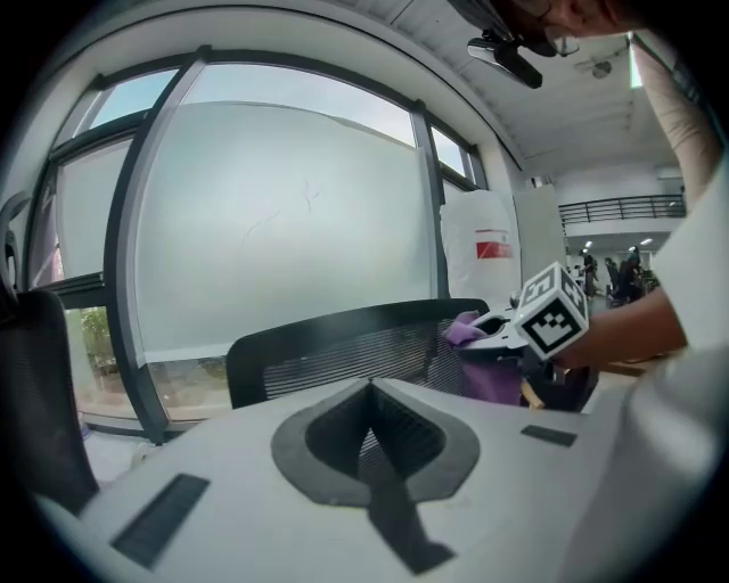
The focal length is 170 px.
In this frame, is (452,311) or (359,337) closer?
(359,337)

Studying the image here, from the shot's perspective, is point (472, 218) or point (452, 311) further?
point (472, 218)

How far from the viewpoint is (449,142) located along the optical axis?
4.443 ft

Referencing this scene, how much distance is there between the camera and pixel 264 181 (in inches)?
24.76

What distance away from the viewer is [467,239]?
1.771 feet

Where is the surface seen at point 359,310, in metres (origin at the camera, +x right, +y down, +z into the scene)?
(-0.008, 0.027, 0.243)

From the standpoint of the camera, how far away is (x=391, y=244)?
0.963 metres

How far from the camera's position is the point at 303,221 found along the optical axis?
2.384ft

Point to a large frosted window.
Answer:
[285,216]

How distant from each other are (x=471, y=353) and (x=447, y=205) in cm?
58.3

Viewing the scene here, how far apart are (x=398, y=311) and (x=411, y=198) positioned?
1.032 meters

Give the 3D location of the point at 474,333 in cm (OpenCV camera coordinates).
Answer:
(17.0, 6.5, 23.6)

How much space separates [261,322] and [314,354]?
1.935 ft

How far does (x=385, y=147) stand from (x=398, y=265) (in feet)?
2.622

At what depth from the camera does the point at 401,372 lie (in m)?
0.260

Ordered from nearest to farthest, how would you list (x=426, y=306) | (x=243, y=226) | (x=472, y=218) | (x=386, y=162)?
(x=426, y=306) < (x=472, y=218) < (x=243, y=226) < (x=386, y=162)

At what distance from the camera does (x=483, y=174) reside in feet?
4.623

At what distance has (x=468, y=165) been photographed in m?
1.515
